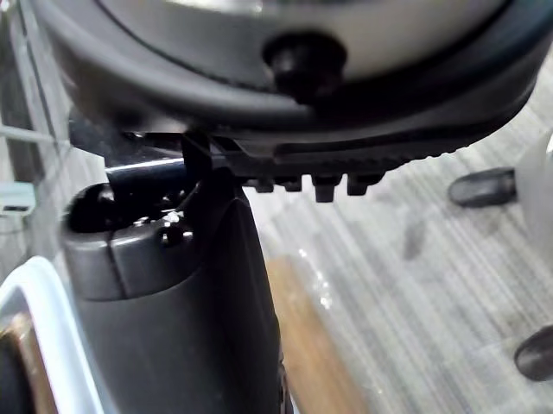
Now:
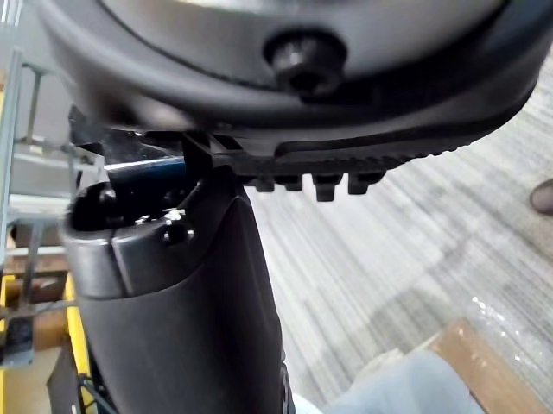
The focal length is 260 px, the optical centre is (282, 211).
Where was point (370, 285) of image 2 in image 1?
hidden
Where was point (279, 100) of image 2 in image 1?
moved
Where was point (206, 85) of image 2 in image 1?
moved
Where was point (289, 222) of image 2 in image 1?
hidden
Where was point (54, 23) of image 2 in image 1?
on the gripper
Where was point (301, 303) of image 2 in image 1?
hidden
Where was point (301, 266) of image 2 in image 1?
hidden
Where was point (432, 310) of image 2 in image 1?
hidden
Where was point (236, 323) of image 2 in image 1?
on the gripper
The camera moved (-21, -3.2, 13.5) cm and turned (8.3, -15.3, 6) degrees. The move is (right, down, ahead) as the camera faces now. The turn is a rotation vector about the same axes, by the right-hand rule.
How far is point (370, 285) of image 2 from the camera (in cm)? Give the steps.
In image 1: hidden, so can't triangulate
Depth by eye ≈ 73.0 cm
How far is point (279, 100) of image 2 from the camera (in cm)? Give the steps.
In image 1: it moved, so can't triangulate
Depth by eye ≈ 5.3 cm
